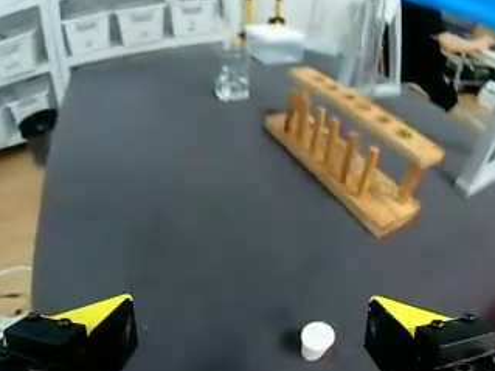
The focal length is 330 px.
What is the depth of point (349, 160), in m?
0.331
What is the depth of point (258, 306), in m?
0.244
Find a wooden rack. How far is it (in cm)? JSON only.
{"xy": [382, 204], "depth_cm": 32.1}
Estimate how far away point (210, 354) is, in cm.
21.1
